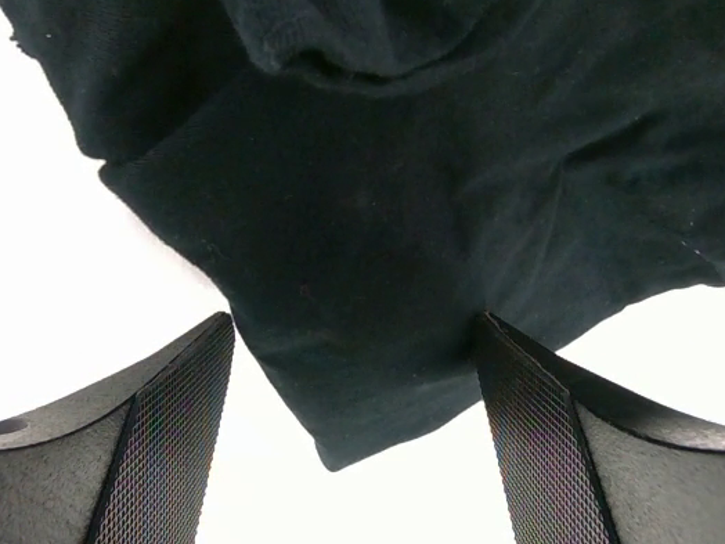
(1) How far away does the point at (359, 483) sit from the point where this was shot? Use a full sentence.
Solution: The estimated depth of the point at (359, 483) from the camera is 0.216 m.
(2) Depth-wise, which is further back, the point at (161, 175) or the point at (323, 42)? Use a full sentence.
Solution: Between the point at (161, 175) and the point at (323, 42), the object deeper in the scene is the point at (161, 175).
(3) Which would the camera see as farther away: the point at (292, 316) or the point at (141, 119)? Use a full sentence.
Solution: Of the pair the point at (292, 316) and the point at (141, 119), the one farther out is the point at (292, 316).
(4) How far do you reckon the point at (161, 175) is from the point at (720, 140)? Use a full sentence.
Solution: distance from the point at (161, 175) to the point at (720, 140) is roughly 0.145 m
